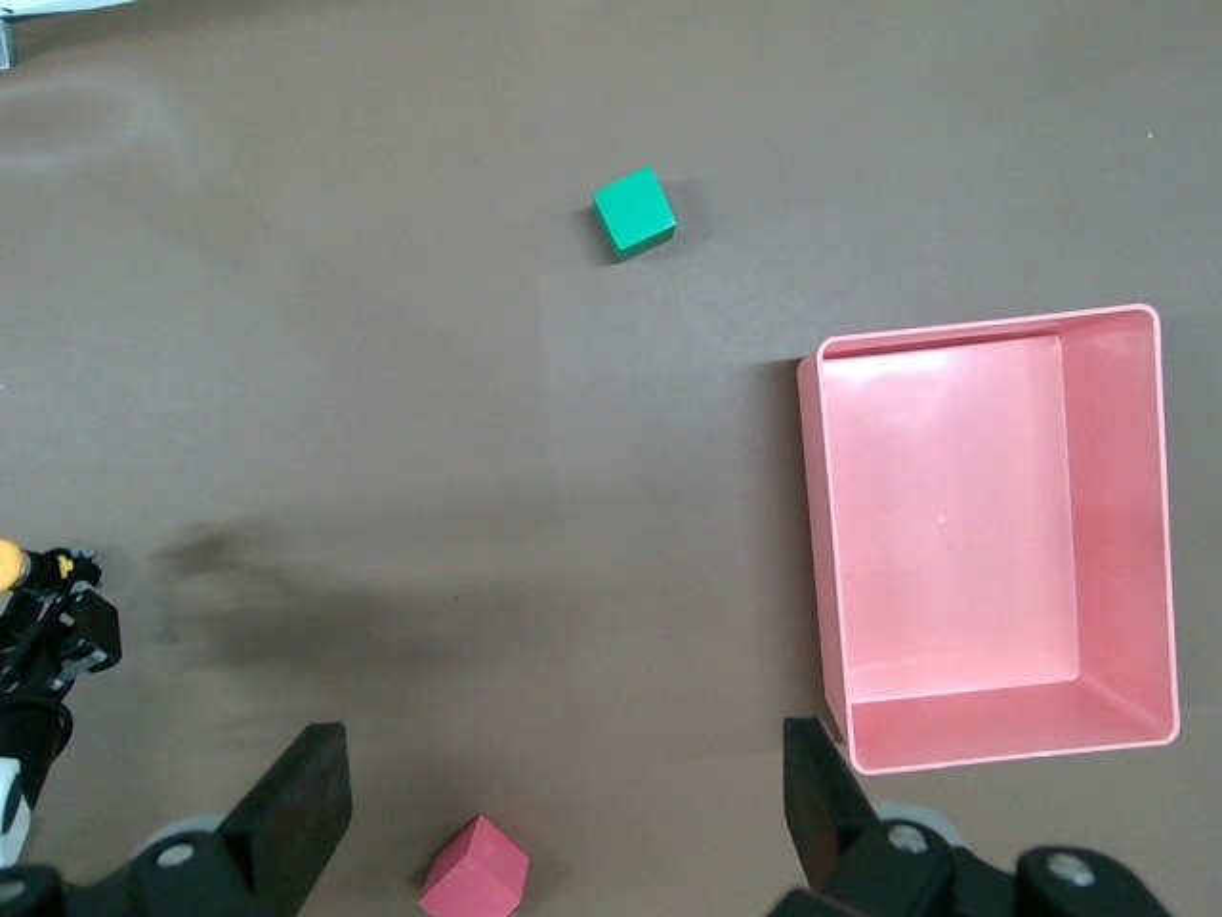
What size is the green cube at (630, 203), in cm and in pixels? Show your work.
True size ~ 5.4 cm
Edges: (620, 180), (649, 247)
Size in the image = sqrt((649 - 620)**2 + (247 - 180)**2) = 73 px
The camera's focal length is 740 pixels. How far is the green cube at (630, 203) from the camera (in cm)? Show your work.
Depth = focal length * true size / size in the image = 740 * 5.4 / 73 = 54.7 cm
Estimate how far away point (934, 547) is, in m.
0.627
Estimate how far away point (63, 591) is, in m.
0.497
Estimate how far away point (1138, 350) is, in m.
0.533
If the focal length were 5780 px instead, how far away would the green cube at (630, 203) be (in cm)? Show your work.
Depth = focal length * true size / size in the image = 5780 * 5.4 / 73 = 427.6 cm
